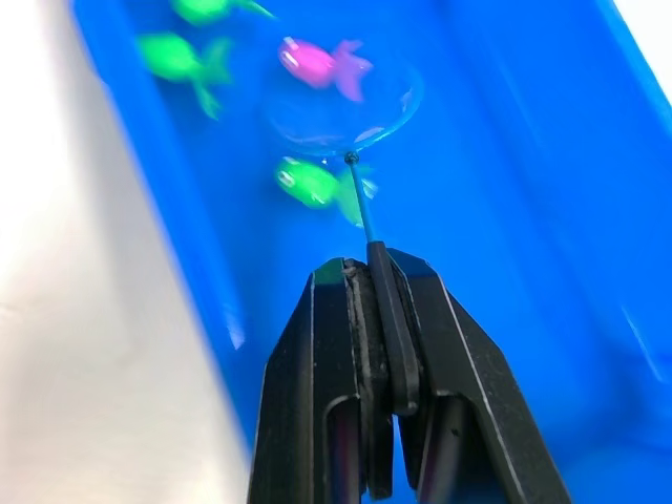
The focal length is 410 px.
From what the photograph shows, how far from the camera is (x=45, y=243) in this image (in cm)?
14.7

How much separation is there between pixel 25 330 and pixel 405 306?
0.14 meters

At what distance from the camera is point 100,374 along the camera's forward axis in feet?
0.46

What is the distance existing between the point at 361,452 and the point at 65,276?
0.13 metres

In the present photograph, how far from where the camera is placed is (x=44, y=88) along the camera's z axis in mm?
159

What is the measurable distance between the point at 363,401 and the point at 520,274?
0.474 feet

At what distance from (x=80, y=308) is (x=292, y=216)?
83mm

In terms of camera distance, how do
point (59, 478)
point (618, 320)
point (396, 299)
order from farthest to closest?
point (618, 320)
point (59, 478)
point (396, 299)

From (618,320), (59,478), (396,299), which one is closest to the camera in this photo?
(396,299)

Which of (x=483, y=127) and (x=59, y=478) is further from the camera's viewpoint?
(x=483, y=127)

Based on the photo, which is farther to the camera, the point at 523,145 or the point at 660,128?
the point at 523,145

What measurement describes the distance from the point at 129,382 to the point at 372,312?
4.42 inches

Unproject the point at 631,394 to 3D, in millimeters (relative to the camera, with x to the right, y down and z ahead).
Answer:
(128, 63, 175)

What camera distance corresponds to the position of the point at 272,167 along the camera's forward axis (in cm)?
16.7

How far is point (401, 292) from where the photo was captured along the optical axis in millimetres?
74

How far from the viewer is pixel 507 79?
0.19 metres

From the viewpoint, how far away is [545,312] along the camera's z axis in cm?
18.0

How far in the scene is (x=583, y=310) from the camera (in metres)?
0.18

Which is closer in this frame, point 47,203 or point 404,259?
point 404,259

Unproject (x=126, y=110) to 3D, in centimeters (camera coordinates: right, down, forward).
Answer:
(-6.5, -4.3, 12.6)

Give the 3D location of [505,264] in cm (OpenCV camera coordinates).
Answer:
(7.5, 0.7, 18.2)

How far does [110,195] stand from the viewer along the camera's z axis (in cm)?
15.7

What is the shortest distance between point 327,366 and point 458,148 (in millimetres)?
157
